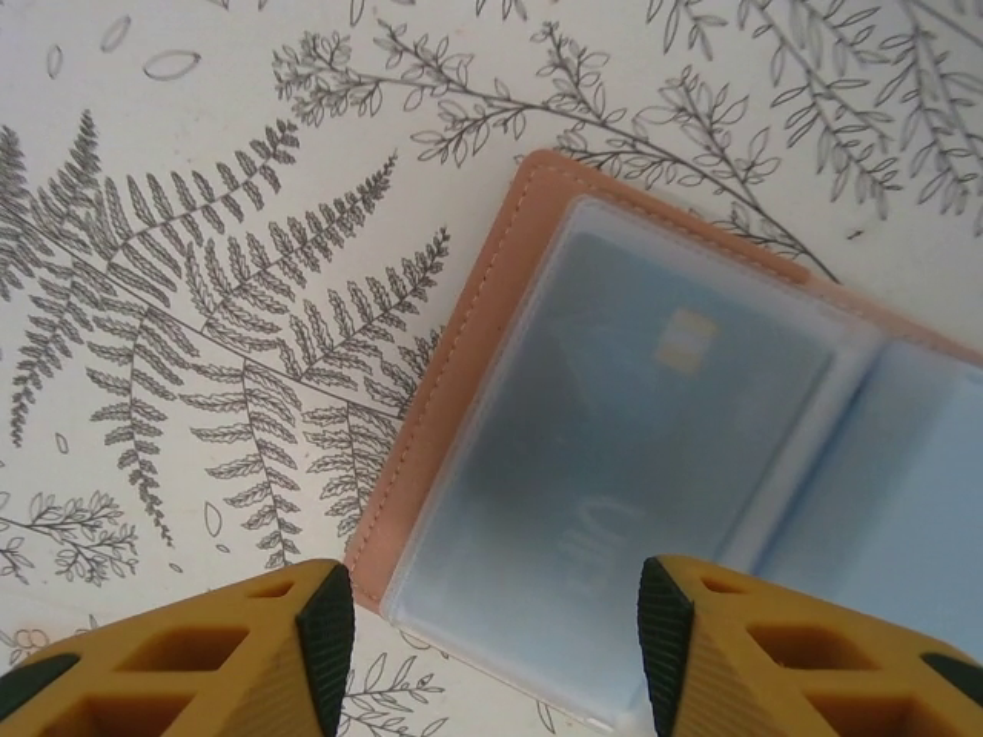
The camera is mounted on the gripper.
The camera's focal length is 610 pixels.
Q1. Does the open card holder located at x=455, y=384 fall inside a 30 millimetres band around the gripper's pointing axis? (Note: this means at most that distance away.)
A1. Yep.

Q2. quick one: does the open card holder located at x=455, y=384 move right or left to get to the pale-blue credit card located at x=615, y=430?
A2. right

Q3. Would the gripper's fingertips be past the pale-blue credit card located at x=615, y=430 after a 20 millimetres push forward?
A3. Nope.

